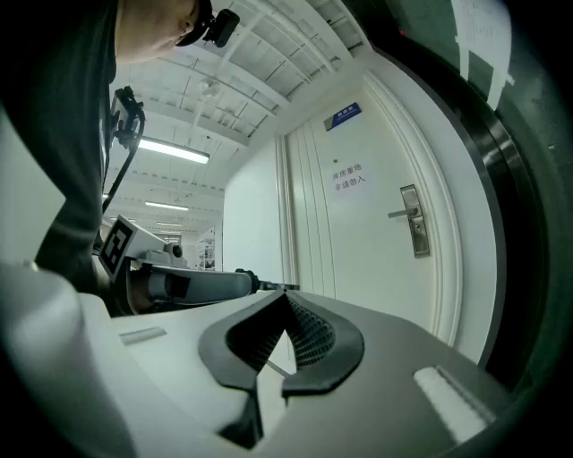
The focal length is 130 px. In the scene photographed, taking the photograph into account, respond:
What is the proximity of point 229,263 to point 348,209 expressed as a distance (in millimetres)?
1430

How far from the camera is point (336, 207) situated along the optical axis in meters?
0.79

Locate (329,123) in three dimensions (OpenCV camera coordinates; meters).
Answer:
(0.345, -0.780, 0.887)

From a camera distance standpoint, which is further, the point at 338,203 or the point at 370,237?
the point at 338,203

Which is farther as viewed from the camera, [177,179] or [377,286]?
[177,179]

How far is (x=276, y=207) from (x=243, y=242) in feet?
1.87

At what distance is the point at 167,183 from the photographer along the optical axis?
2.15 m

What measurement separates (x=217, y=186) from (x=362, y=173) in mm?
2832

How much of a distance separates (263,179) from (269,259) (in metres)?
0.77

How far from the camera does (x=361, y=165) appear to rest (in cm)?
70.0

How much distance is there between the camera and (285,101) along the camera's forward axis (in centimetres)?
123.5

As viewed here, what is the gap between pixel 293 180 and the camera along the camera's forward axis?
1.08 m

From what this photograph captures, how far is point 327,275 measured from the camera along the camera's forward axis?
758 millimetres

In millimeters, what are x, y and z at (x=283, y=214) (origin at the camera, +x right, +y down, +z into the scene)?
(-11, -73, 1015)

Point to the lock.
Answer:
(412, 220)

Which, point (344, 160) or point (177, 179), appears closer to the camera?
point (344, 160)

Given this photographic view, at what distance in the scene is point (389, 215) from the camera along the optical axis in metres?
0.57

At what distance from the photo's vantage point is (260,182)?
4.322 feet
